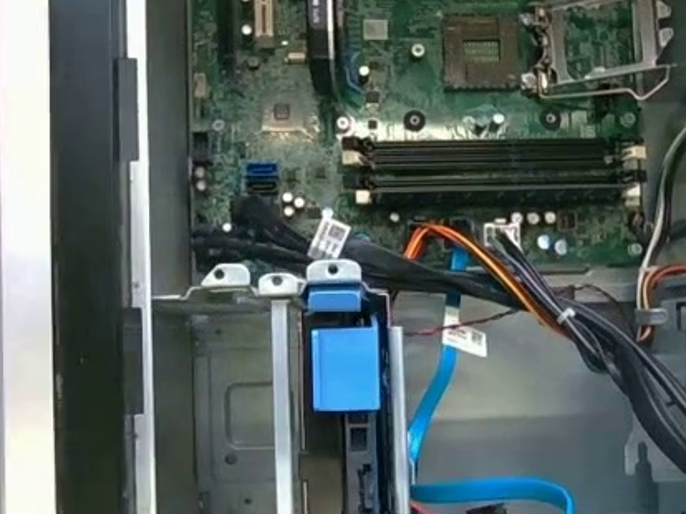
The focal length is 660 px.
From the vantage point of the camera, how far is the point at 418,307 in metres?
0.324

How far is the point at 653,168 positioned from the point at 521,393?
0.481ft

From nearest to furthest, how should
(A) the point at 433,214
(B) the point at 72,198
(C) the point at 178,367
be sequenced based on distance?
(B) the point at 72,198 → (C) the point at 178,367 → (A) the point at 433,214

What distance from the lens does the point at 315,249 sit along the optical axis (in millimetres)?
287

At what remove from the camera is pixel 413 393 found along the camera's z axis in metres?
0.351

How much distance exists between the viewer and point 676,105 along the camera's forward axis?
0.370 meters

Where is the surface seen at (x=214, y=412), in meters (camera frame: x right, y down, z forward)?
(-0.070, 0.085, 0.357)

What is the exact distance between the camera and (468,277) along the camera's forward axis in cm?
30.3

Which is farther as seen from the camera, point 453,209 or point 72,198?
point 453,209

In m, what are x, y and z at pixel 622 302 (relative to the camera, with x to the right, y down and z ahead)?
(0.155, 0.025, 0.355)

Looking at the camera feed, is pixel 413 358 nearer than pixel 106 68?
No

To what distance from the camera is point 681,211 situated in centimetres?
36.2

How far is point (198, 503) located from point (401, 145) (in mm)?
217

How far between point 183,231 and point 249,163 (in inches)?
2.05

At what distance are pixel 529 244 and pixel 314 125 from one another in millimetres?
133

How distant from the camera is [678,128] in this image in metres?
0.367

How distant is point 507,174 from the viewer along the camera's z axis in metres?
0.352

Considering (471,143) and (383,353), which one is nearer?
(383,353)

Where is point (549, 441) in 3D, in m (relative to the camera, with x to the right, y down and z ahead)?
(0.116, 0.104, 0.357)

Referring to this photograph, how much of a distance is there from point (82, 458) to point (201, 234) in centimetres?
15.4

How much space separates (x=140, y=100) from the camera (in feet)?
0.680

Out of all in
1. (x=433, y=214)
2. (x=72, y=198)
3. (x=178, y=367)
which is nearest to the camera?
(x=72, y=198)

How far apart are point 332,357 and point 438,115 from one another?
197mm
